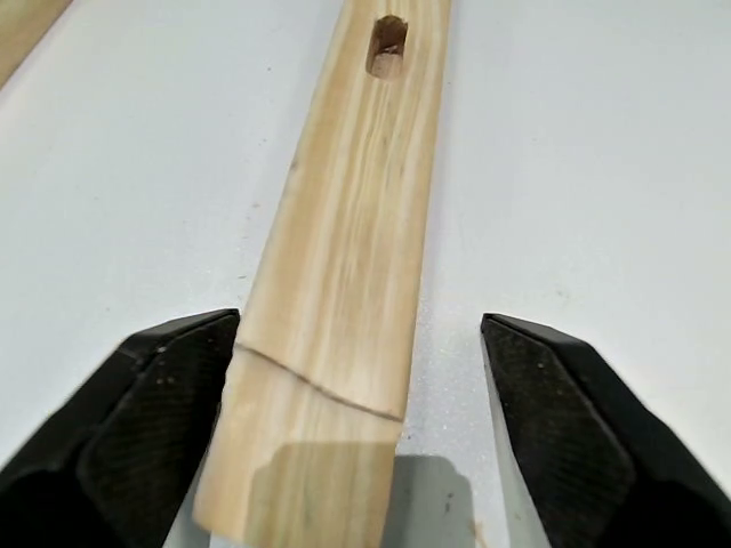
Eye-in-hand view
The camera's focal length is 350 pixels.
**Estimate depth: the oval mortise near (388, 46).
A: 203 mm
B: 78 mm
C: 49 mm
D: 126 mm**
D

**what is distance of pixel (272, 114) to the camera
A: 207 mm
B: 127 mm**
B

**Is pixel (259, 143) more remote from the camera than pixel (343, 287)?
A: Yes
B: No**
A

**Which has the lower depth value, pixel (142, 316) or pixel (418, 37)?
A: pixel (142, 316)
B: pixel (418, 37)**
A

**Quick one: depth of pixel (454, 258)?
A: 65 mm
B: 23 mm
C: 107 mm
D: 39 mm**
C

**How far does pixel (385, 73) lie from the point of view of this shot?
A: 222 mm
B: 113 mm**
B

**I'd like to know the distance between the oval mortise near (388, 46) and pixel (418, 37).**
11 mm

